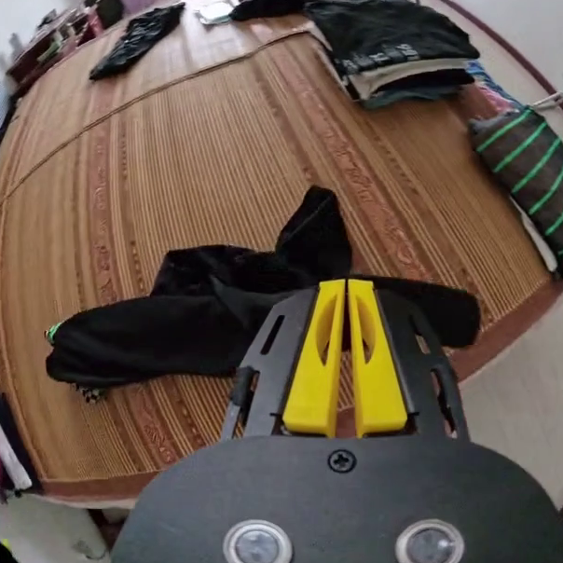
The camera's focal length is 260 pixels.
The range from the camera to the surface at (281, 61) is 22.6in.
The surface at (178, 77) appears at a camera distance of 25.1in.
The camera depth at the surface at (425, 209) is 17.2in.
